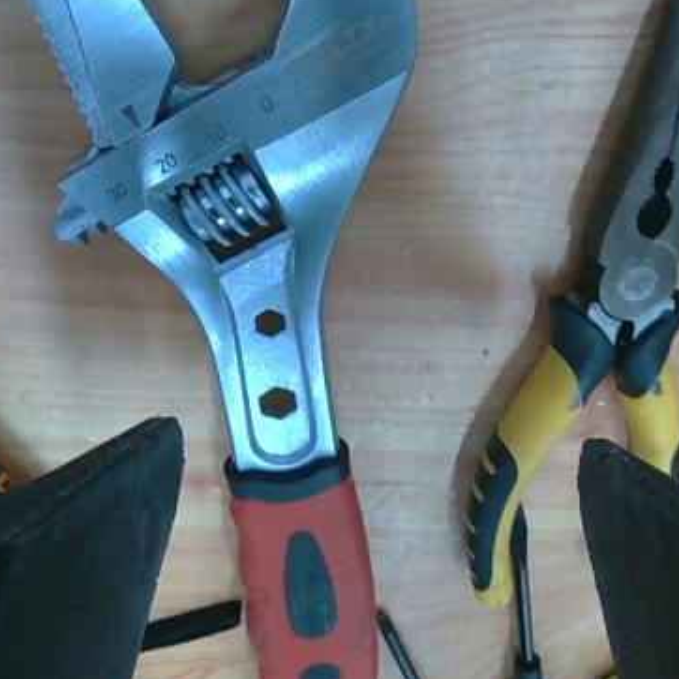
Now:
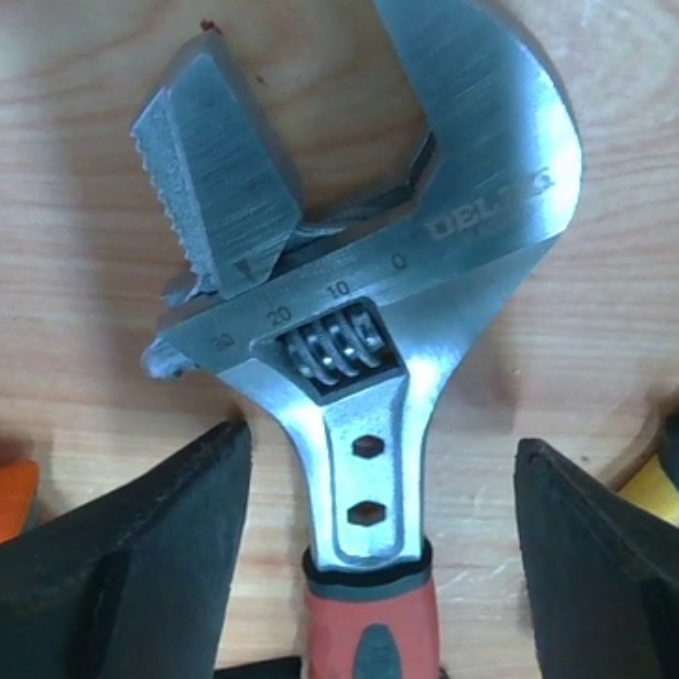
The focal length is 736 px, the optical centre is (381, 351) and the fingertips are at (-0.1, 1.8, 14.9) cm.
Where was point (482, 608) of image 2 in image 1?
[414, 535]
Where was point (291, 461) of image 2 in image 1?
[206, 359]
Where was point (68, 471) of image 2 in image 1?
out of view
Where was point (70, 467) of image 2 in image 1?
out of view
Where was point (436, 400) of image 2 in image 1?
[325, 266]
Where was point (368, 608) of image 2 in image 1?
[291, 510]
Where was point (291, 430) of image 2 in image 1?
[194, 302]
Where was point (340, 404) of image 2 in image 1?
[237, 273]
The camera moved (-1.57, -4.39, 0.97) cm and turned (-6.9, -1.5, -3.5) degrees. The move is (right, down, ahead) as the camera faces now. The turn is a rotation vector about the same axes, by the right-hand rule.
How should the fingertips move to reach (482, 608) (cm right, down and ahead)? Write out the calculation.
In image 1: (414, 535)
Lens distortion: small
With the camera's turn undone = (414, 535) rotated by (6.9, 1.5, 3.5) degrees = (424, 446)
Shift in y = 446 - 608 = -162 px
Pixels from centre = 446 - 351 = 95 px
Depth = (focal length × move down - pixels from centre × move ahead) / shift = (736 × (-4.39) - 95 × 0.97) / (-162) = (-3231.04 - 92.15) / (-162) = -3323.19 / (-162) = 20.5 cm
Right of the camera = (x - centre x) × depth / focal length = (482 - 381) × 20.5 / 736 = 2.8 cm
Down from the camera = (y - centre y) × depth / focal length = (608 - 351) × 20.5 / 736 = 7.2 cm
Offset = (right, down, depth) - fingertips = (2.8, 7.2, 20.5) - (-0.1, 1.8, 14.9) = (2.9, 5.4, 5.6) cm
Would the fingertips close on that exact spot? no
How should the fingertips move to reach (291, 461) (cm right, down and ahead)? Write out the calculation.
In image 1: (206, 359)
Lens distortion: small
With the camera's turn undone = (206, 359) rotated by (6.9, 1.5, 3.5) degrees = (228, 260)
Shift in y = 260 - 461 = -201 px
Pixels from centre = 260 - 351 = -91 px
Depth = (focal length × move down - pixels from centre × move ahead) / shift = (736 × (-4.39) - (-91) × 0.97) / (-201) = (-3231.04 - (-88.27)) / (-201) = -3142.77 / (-201) = 15.6 cm
Right of the camera = (x - centre x) × depth / focal length = (291 - 381) × 15.6 / 736 = -1.9 cm
Down from the camera = (y - centre y) × depth / focal length = (461 - 351) × 15.6 / 736 = 2.3 cm
Offset = (right, down, depth) - fingertips = (-1.9, 2.3, 15.6) - (-0.1, 1.8, 14.9) = (-1.8, 0.5, 0.7) cm
Would the fingertips close on that exact spot? yes
